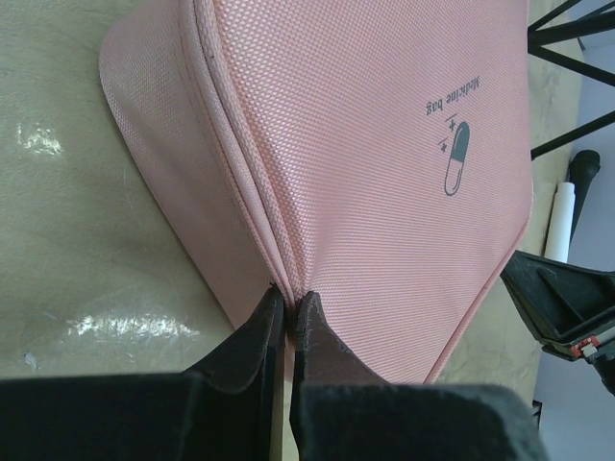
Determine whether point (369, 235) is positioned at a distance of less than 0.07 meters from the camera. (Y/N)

N

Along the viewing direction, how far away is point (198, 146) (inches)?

About 5.0 inches

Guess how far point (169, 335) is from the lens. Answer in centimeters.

About 20.0 centimeters

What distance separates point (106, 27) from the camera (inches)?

About 6.5 inches

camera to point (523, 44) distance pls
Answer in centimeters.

About 24.6 centimeters

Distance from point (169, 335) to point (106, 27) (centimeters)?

About 15.2 centimeters

